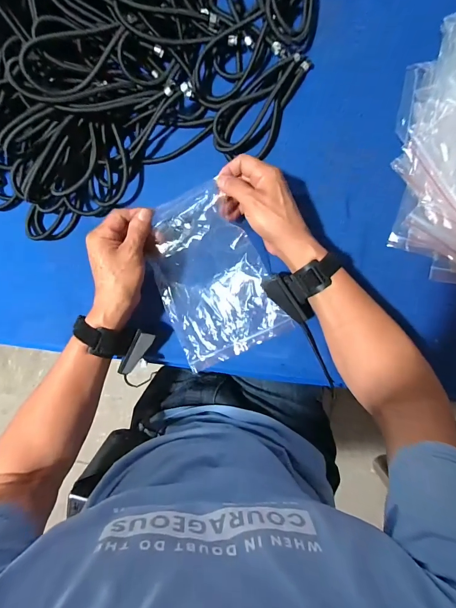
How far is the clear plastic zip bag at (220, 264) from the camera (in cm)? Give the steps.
Endpoints: (175, 199), (246, 351)
True size ~ 22.9 cm
Size in pixels = sqrt((246 - 175)**2 + (351 - 199)**2) = 168 px
Focal length ~ 310 px
Depth = focal length * true size / size in pixels = 310 * 22.9 / 168 = 42.3 cm
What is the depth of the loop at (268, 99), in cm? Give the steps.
Endpoints: (286, 55), (236, 156)
True size ~ 16.1 cm
Size in pixels = sqrt((286 - 236)**2 + (156 - 55)**2) = 113 px
Depth = focal length * true size / size in pixels = 310 * 16.1 / 113 = 44.2 cm
